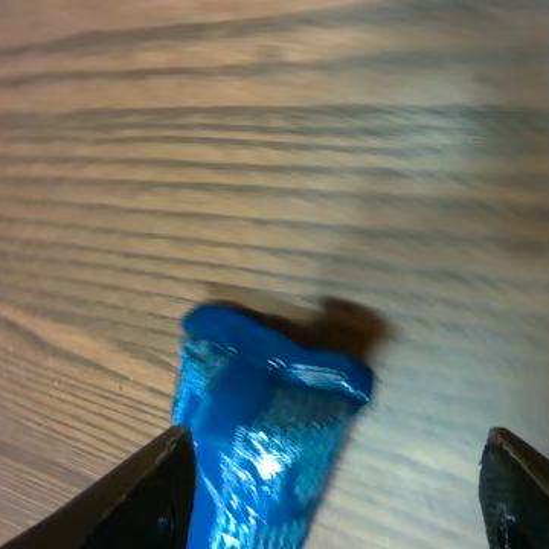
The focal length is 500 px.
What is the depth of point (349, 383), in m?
0.140
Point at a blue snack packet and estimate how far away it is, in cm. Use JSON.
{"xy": [270, 398], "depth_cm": 13.5}
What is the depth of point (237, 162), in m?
0.140
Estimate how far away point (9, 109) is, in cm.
15.8
